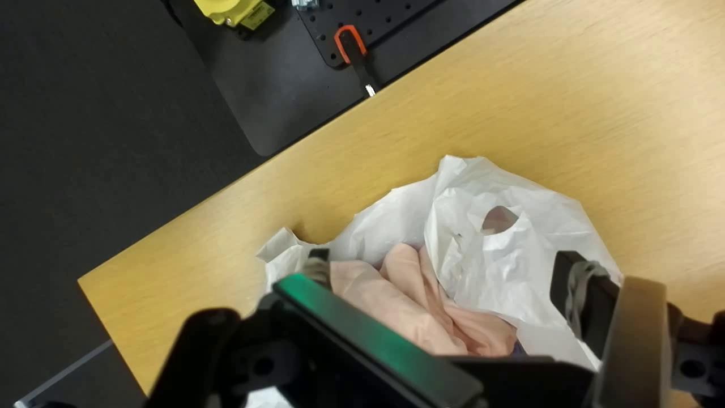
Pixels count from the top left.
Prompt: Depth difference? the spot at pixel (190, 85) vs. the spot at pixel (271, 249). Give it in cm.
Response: approx. 110.8 cm

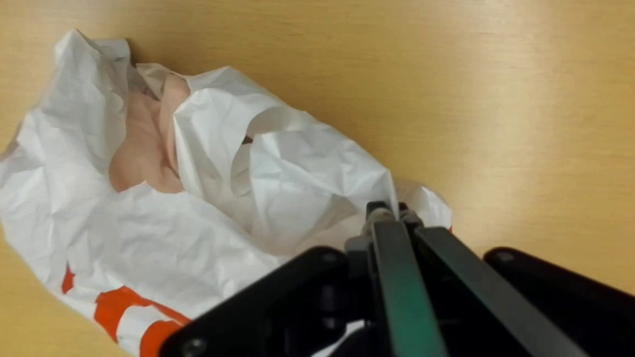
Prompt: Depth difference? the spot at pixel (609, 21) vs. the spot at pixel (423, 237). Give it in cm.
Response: approx. 28.2 cm

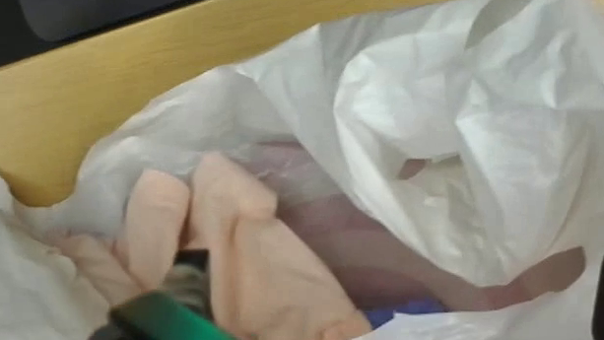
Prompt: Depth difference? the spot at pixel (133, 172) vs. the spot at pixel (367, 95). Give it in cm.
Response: approx. 9.6 cm

